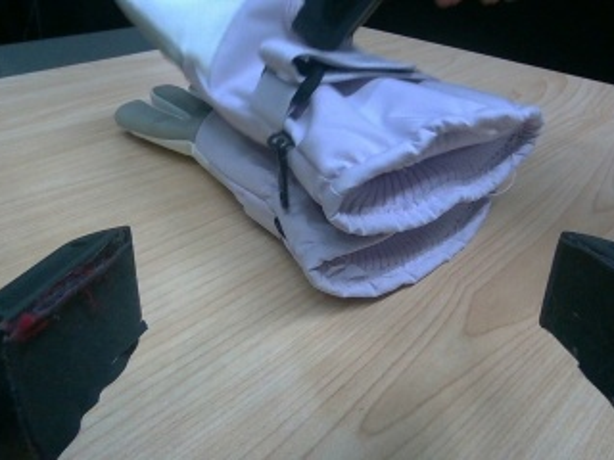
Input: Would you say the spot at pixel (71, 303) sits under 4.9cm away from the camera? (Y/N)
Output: N
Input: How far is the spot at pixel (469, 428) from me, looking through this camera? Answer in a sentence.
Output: From the lens, the spot at pixel (469, 428) is about 13.1cm away.
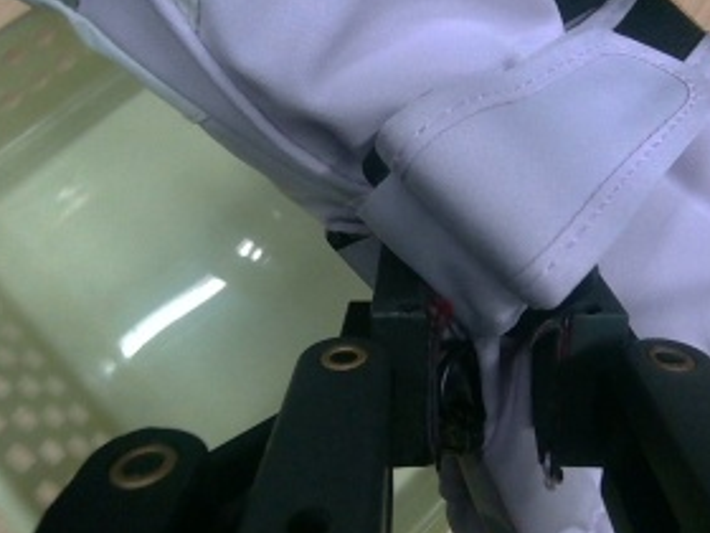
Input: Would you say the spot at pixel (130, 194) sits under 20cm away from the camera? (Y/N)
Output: N
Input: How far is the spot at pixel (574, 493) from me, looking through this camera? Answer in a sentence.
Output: From the lens, the spot at pixel (574, 493) is about 8.6cm away.
